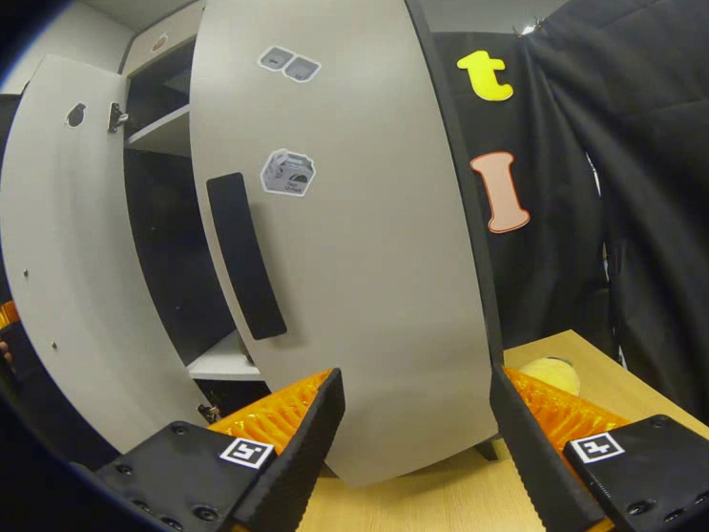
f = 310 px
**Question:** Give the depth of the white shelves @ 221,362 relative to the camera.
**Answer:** 45.4 centimeters

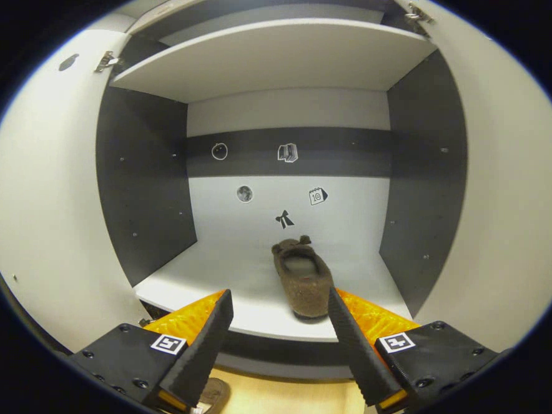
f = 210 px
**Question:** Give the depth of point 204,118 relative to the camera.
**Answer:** 44.0 centimeters

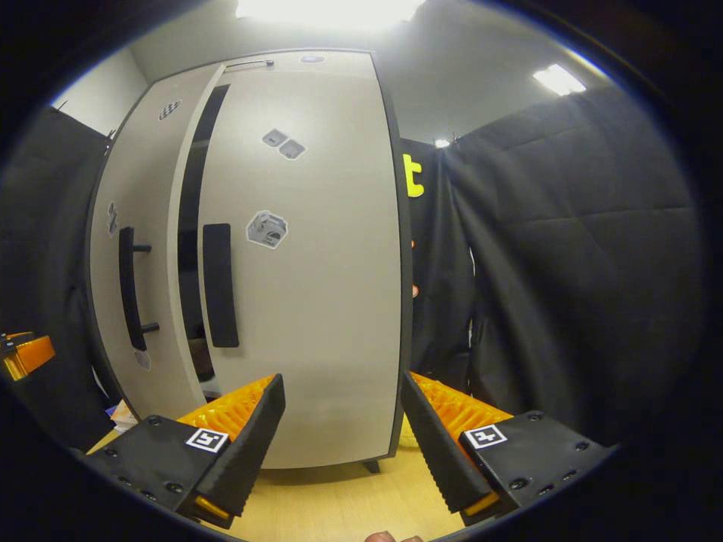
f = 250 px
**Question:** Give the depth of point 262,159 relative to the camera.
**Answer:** 22.6 centimeters

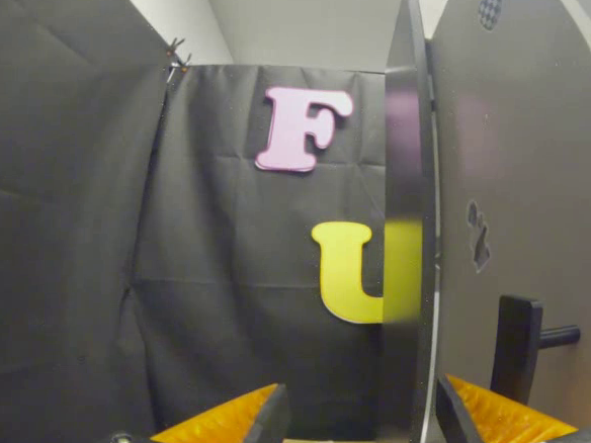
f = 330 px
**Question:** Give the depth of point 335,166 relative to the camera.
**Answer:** 55.2 centimeters

